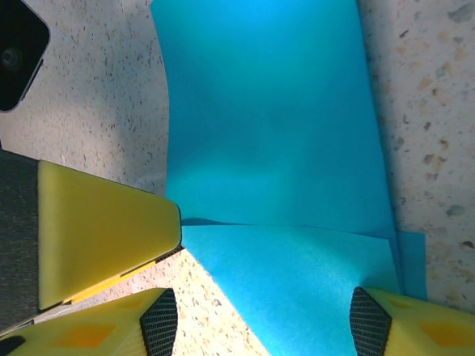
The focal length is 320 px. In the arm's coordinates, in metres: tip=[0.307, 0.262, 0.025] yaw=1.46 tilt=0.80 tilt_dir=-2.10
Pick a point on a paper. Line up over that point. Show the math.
Paper: at (277, 283)
Spot straight below the gripper: (302, 282)
Error right in the image: about -0.010 m
Error up in the image: about -0.004 m
Image right, in the arm's axes = (cos(yaw), sin(yaw)) = (cos(1.46), sin(1.46)) = (0.111, 0.994)
Image up, in the arm's axes = (-sin(yaw), cos(yaw)) = (-0.994, 0.111)
Move = error right * image right + error up * image up = -0.010 * (0.111, 0.994) + (-0.004) * (-0.994, 0.111) = (0.003, -0.010) m
New position = tip + move = (0.307, 0.262) + (0.003, -0.010) = (0.310, 0.252) m
Distance to move = sqrt(0.003^2 + (-0.010)^2) = 0.010 m
Lined up before moving (within 0.02 m)? 0.010 < 0.02, so yes
